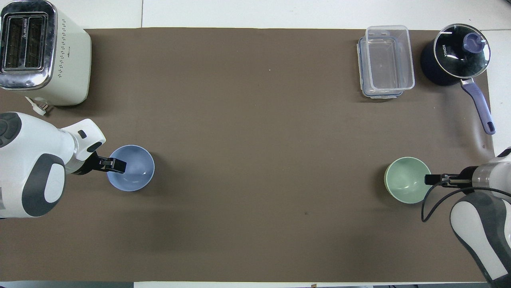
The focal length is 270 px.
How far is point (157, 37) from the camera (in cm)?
89.3
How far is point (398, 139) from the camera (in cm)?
85.3
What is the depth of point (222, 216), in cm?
83.7
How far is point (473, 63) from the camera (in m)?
0.857
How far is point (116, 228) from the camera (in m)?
0.822
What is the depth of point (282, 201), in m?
0.840
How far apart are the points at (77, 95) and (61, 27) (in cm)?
18.7
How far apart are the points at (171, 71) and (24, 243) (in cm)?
68.2
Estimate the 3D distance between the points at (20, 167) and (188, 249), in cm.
49.9
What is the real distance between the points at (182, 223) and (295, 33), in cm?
70.1
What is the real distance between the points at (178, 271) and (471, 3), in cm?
127.4
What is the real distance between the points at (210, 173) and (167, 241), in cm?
23.7
